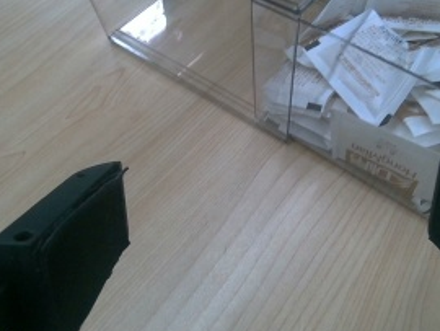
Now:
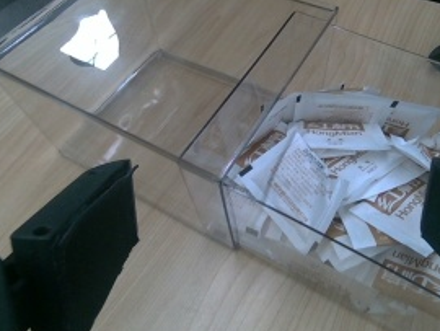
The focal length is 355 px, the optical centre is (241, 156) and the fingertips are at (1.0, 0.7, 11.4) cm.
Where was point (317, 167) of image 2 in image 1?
[394, 43]
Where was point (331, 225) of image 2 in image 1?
[402, 106]
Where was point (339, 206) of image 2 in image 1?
[417, 84]
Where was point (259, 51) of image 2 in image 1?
out of view
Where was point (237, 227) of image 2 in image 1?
[296, 105]
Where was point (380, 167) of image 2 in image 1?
out of view
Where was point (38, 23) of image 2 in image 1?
out of view
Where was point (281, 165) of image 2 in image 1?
[353, 40]
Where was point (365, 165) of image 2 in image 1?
out of view
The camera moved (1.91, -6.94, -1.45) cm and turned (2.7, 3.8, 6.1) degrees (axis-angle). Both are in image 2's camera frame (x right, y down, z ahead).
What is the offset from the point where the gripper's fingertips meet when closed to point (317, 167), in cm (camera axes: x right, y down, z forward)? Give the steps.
Match in image 1: (394, 43)
Lens distortion: small
Corrected for the turn = (394, 43) rotated by (-2.7, -3.8, -6.1) degrees = (354, 50)
Parallax in y = 50 − 167 = -117 px
Pixels from centre = 50 − 156 = -106 px
Depth = (focal length × move down − pixels from centre × move ahead) / parallax = (355 × (-6.94) − (-106) × (-1.45)) / (-117) = (-2463.7 − 153.7) / (-117) = -2617.4 / (-117) = 22.4 cm
Right of the camera = (x − centre x) × depth / focal length = (317 − 241) × 22.4 / 355 = 4.8 cm
Down from the camera = (y − centre y) × depth / focal length = (167 − 156) × 22.4 / 355 = 0.7 cm
From the fingertips = (right, down, depth) − fingertips = (4.8, 0.7, 22.4) − (1.0, 0.7, 11.4) = (3.8, 0.0, 11.0) cm
Between the fingers? no
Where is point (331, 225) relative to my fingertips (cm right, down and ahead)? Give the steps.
Match in image 1: (402, 106)
Lens distortion: small
Corrected for the turn = (402, 106) rotated by (-2.7, -3.8, -6.1) degrees = (368, 109)
Parallax in y = 109 − 225 = -116 px
Pixels from centre = 109 − 156 = -47 px
Depth = (focal length × move down − pixels from centre × move ahead) / parallax = (355 × (-6.94) − (-47) × (-1.45)) / (-116) = (-2463.7 − 68.15) / (-116) = -2531.85 / (-116) = 21.8 cm
Right of the camera = (x − centre x) × depth / focal length = (331 − 241) × 21.8 / 355 = 5.5 cm
Down from the camera = (y − centre y) × depth / focal length = (225 − 156) × 21.8 / 355 = 4.2 cm
From the fingertips = (right, down, depth) − fingertips = (5.5, 4.2, 21.8) − (1.0, 0.7, 11.4) = (4.5, 3.5, 10.4) cm
Between the fingers? no
